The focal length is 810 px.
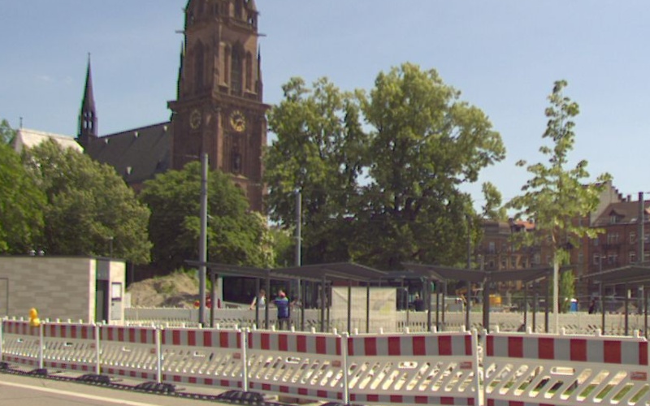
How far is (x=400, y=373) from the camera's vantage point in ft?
55.0

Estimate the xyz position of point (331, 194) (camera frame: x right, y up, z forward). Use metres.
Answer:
(0.69, 0.68, 70.06)

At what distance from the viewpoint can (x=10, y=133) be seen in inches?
2942

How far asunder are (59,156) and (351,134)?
29.0m

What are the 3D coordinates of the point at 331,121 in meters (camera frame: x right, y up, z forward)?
(0.61, 6.62, 69.40)

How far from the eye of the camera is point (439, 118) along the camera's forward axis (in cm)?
6847

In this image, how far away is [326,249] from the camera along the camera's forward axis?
64.0 m

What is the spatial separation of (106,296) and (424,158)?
40.8m

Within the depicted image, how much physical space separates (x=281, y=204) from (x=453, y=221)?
13863 mm

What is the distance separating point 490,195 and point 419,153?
6816mm

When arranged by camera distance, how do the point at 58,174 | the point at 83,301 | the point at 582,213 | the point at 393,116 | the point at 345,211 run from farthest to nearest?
the point at 58,174 → the point at 345,211 → the point at 393,116 → the point at 83,301 → the point at 582,213

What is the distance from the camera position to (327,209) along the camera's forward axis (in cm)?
7017

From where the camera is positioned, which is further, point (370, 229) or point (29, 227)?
point (29, 227)

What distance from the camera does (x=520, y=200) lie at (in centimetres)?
1646

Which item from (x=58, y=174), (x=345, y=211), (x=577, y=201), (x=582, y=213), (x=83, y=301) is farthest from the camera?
(x=58, y=174)

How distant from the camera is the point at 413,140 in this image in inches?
2419

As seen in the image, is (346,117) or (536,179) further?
(346,117)

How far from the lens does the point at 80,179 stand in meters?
79.6

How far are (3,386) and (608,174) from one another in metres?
12.0

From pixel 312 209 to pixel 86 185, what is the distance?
954 inches

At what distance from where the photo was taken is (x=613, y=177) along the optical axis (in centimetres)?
1602

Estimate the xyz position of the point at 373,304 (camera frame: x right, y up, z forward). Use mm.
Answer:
(1879, -3772, 30516)
